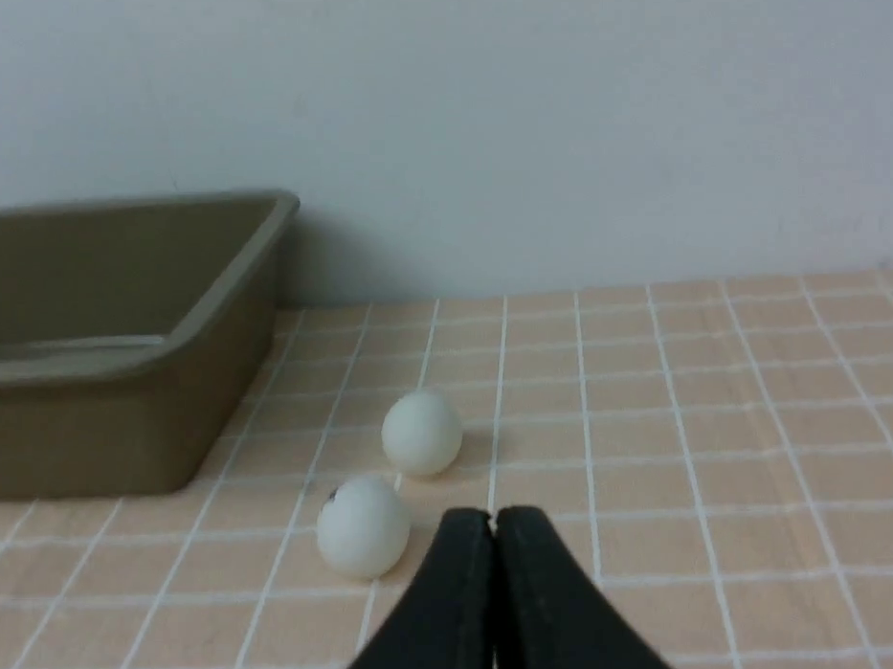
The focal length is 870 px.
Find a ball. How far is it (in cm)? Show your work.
Position in the image: (363, 530)
Edges: (335, 572), (392, 486)
Apparent size = √((392 - 335)² + (572 - 486)²) = 103 px
True size ≈ 4.2 cm
Distance = focal length × true size / apparent size = 870 × 4.2 / 103 = 35.5 cm
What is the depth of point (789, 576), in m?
0.36
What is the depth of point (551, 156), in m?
0.56
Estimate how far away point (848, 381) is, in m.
0.47
